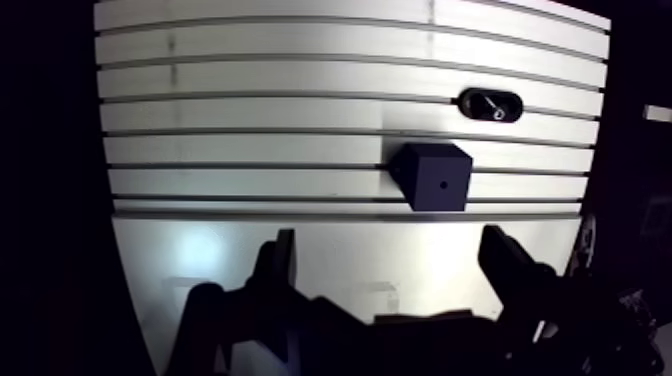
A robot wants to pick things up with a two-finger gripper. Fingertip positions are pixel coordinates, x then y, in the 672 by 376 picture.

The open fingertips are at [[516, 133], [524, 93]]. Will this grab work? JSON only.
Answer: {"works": false, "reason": "slips"}

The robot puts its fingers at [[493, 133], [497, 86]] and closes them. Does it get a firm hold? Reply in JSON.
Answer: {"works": true}

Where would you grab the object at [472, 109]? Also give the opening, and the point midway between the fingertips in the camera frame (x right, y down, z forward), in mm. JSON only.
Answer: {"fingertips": [[495, 88], [495, 130]], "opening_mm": 61, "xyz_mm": [244, -115, 490]}

